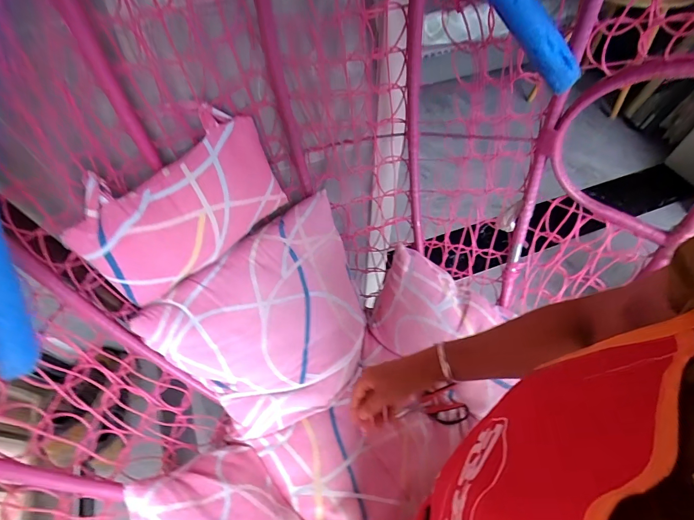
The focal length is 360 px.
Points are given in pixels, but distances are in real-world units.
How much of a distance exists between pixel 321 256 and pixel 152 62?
0.427 meters

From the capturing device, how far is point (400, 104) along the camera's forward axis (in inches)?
24.78

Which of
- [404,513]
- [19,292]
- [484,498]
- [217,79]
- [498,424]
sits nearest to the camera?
[484,498]

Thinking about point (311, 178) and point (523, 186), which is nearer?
point (523, 186)

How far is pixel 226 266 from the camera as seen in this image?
26.58 inches

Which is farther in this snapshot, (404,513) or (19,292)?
(404,513)

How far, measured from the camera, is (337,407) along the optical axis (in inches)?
29.97

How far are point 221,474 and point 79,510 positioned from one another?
7.58 inches

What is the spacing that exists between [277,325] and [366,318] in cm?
23.1

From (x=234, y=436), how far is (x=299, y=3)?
752 mm

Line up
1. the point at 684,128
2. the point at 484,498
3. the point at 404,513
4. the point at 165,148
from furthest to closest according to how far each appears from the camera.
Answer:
1. the point at 684,128
2. the point at 404,513
3. the point at 165,148
4. the point at 484,498

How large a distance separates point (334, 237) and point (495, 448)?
58.2cm

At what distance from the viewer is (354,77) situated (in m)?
0.566

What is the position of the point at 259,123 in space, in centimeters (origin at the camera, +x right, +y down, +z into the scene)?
(-15.3, -23.8, 62.9)

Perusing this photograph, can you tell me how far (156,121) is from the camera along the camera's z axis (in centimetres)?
53.3

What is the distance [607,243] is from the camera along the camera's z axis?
63.4 centimetres

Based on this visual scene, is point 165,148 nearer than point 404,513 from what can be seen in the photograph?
Yes

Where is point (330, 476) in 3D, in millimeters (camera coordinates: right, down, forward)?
(-30, 408, 676)

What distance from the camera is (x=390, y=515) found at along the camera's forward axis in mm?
645

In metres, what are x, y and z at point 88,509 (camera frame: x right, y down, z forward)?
(-0.368, 0.356, 0.511)

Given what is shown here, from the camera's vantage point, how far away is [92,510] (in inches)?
20.26

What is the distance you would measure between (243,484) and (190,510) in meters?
0.088

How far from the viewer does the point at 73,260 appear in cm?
53.4
